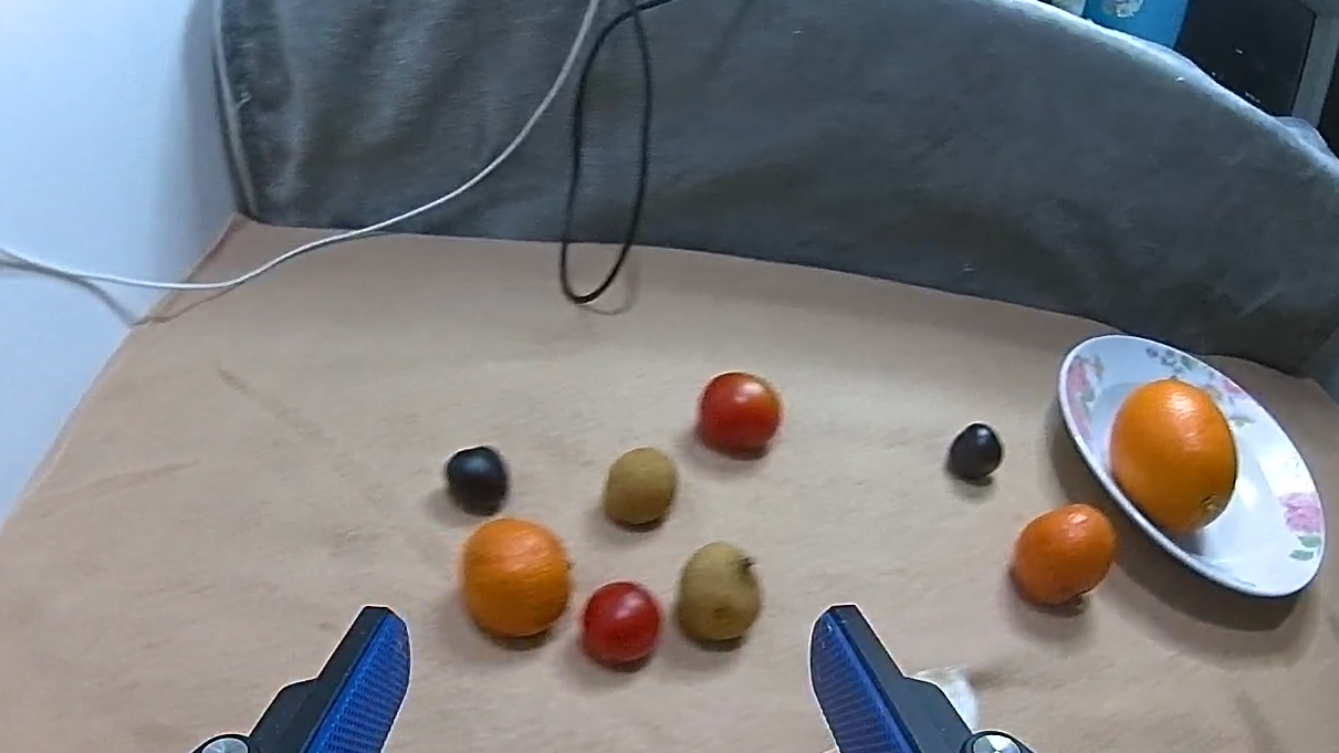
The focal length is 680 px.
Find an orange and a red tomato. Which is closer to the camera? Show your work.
Orange: pixel (515, 563), depth ≈ 19.3 cm
Red tomato: pixel (736, 414), depth ≈ 25.7 cm
Depths: 19.3 < 25.7
Closer: orange
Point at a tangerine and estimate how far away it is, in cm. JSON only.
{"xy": [1063, 553], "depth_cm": 20.1}
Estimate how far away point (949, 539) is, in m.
0.240
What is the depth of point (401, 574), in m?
0.218
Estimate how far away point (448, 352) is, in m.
0.306
